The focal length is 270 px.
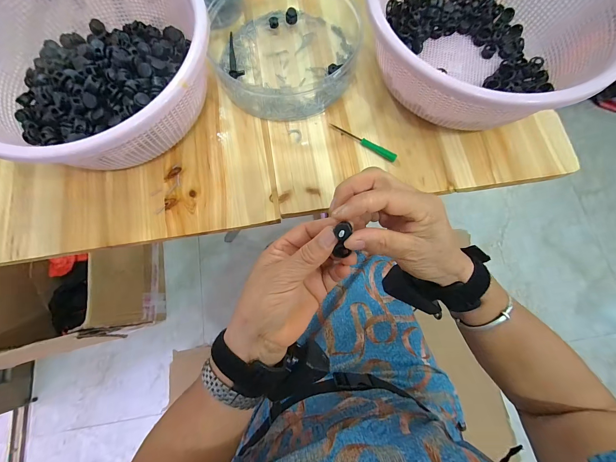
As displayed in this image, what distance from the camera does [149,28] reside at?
1.210 feet

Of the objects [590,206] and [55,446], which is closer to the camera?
[55,446]

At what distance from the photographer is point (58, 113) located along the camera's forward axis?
30.6cm

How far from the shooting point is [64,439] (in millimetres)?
929

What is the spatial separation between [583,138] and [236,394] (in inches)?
75.07

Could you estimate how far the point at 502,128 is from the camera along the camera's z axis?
355mm

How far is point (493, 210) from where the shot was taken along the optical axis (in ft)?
3.806

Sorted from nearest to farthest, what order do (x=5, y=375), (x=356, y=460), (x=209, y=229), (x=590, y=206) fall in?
(x=356, y=460)
(x=209, y=229)
(x=5, y=375)
(x=590, y=206)

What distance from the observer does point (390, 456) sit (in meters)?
0.225

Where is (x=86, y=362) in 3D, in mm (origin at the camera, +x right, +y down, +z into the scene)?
(-817, 484, 990)

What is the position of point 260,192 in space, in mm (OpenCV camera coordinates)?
(-60, -49, 338)

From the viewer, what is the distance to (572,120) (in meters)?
1.347

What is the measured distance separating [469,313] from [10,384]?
1.446 metres

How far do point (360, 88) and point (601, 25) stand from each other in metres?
0.263

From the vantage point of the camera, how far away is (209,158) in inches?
13.83

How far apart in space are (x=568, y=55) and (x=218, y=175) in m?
0.460

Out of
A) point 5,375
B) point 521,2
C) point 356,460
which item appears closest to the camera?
point 356,460

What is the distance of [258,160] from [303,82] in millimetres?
130

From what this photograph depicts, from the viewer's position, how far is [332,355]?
445mm

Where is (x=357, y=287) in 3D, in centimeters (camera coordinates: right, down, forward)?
(10.1, 11.4, 54.5)

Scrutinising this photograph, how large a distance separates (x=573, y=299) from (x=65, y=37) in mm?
1637

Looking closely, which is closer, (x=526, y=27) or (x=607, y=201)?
(x=526, y=27)
